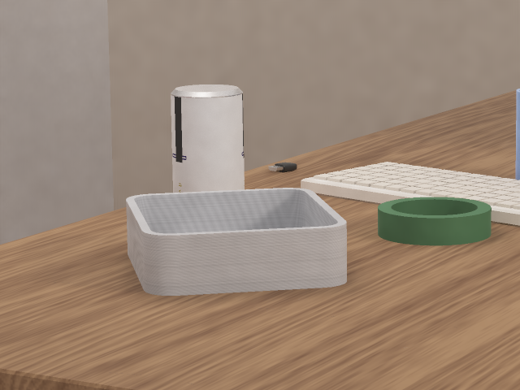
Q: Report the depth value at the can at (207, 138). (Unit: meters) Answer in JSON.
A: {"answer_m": 1.61}
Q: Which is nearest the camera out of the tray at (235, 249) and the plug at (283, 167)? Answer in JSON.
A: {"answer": "tray"}
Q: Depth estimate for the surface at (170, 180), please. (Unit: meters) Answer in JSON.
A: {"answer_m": 5.24}
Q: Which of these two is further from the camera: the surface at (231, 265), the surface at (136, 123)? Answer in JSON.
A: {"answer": "surface at (136, 123)"}
